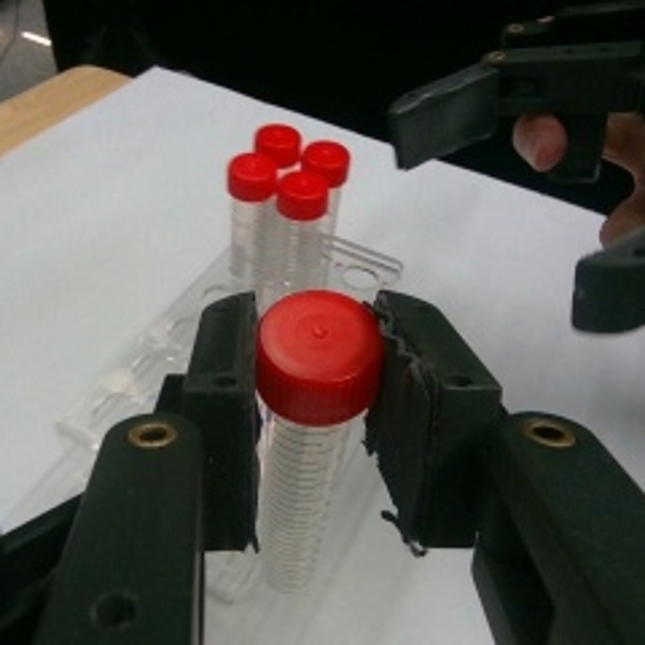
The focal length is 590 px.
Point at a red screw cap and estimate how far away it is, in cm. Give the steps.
Pixel: (251, 181)
Edges: (227, 177), (275, 177)
Apparent span = 275 - 227 = 48 px
Actual span ≈ 1.9 cm
Distance = focal length × actual span / apparent span = 590 × 1.9 / 48 = 23.4 cm
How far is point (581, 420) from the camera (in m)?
0.312
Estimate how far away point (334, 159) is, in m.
0.241
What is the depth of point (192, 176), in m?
0.448
